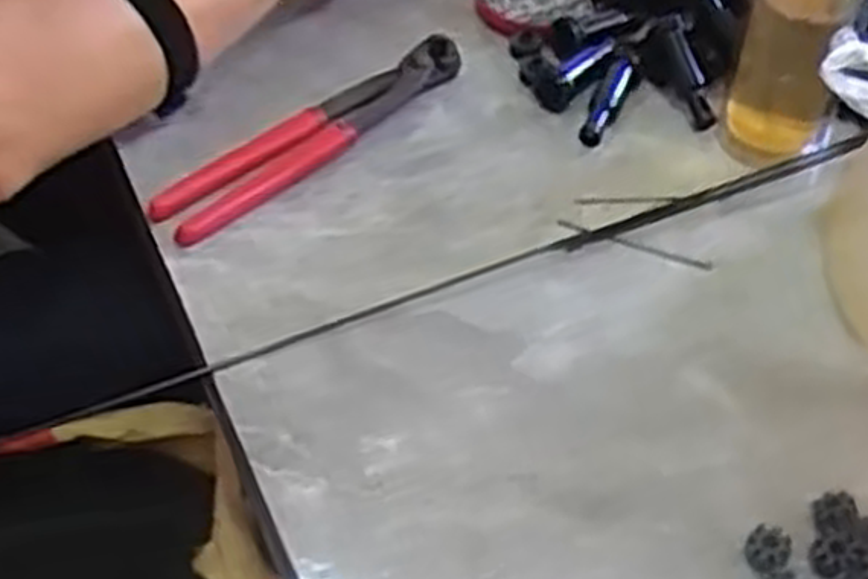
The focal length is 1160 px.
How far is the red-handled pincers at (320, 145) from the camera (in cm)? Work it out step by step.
Edge pixels: (152, 222), (455, 45)
Actual span ≈ 18.9 cm
Apparent span = sqrt((455 - 152)^2 + (222 - 45)^2) = 351 px
Depth = focal length * actual span / apparent span = 1160 * 18.9 / 351 = 62.5 cm
